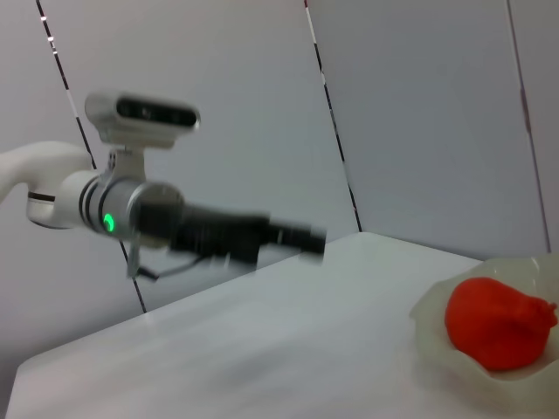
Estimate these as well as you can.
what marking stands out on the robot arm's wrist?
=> a glowing green light
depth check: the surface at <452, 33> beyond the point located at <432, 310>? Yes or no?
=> Yes.
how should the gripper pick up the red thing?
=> lower in from above with the jaws open and close gently around it, without bumping the bowl's rim.
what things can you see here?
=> robot arm, pale bowl, red object, white table, grey panels
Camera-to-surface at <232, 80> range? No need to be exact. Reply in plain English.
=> By my estimate, the surface at <232, 80> is 864 mm from the camera.
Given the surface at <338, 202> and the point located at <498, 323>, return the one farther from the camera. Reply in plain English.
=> Out of the surface at <338, 202> and the point located at <498, 323>, the one further from the camera is the surface at <338, 202>.
